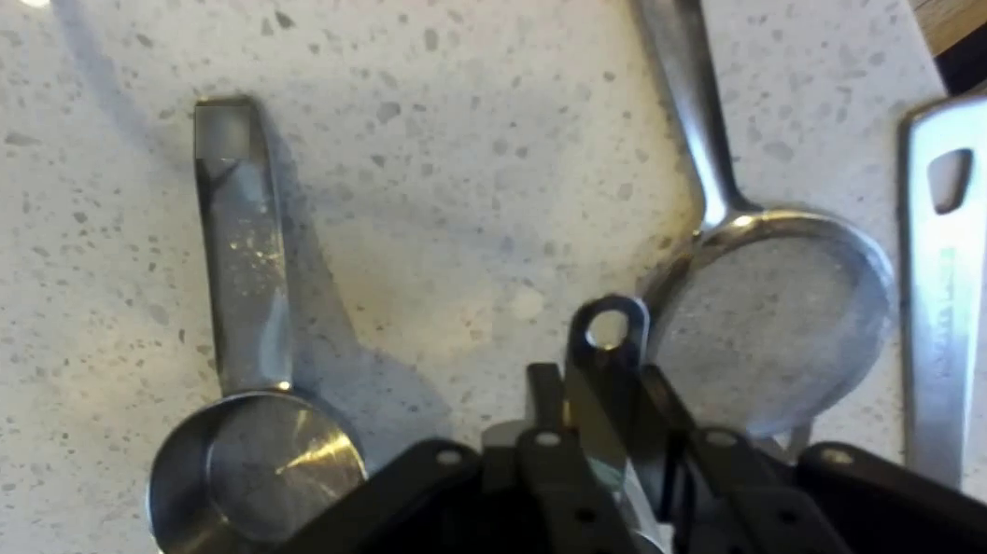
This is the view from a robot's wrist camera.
1. Would the handle at pixel column 232, row 157 make it through a 30 millimeters-wide passage?
yes
2. How far does the handle at pixel column 232, row 157 extend at its longest? (Unit: millimeters) Leave out the unit.
70
